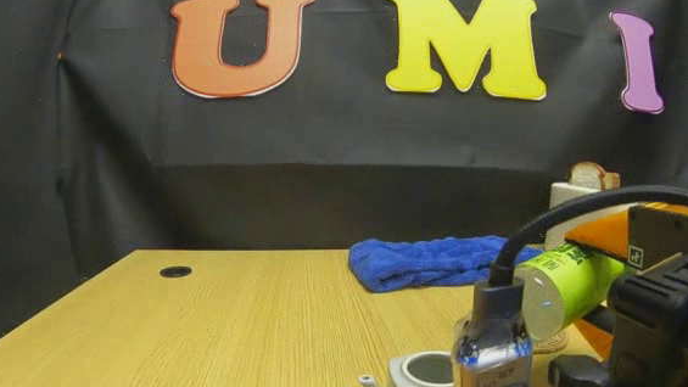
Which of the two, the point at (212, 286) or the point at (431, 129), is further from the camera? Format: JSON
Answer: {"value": "point at (431, 129)"}
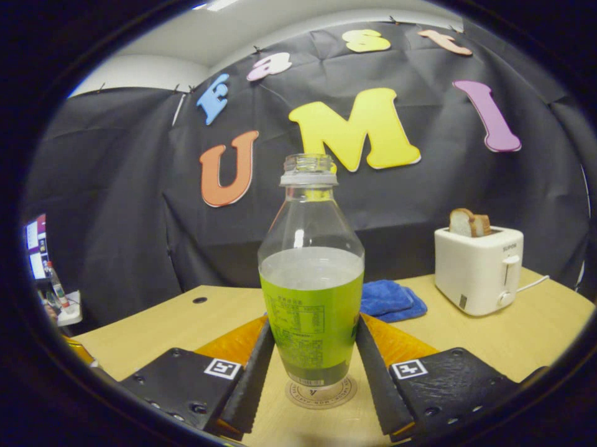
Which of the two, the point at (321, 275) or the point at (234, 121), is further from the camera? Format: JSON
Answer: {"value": "point at (234, 121)"}
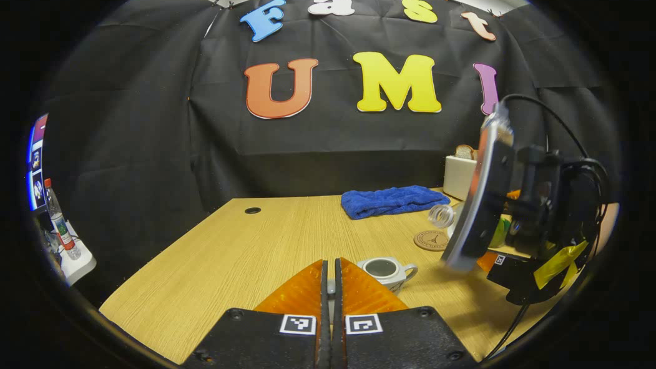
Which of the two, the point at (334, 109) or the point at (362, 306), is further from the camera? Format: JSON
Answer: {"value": "point at (334, 109)"}
